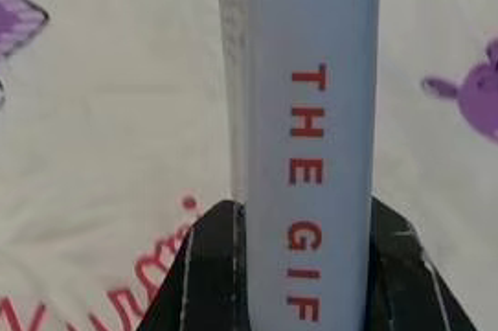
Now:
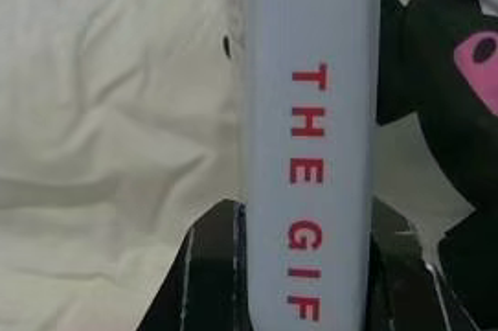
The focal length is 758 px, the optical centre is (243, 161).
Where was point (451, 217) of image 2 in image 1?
out of view
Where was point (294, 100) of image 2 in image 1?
moved
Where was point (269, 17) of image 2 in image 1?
moved
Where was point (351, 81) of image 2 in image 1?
moved
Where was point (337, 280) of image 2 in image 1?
moved
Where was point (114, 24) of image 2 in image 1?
out of view
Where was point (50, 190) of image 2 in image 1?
out of view
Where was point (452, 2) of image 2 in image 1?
out of view
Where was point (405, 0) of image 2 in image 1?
out of view
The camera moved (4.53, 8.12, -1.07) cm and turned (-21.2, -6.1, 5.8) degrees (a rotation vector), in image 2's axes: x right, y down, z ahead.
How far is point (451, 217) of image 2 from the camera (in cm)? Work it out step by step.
Same point in image 1: out of view, so can't triangulate
Estimated depth ≈ 30.7 cm
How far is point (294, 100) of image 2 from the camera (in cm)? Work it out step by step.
Same point in image 1: it moved, so can't triangulate
Estimated depth ≈ 7.1 cm
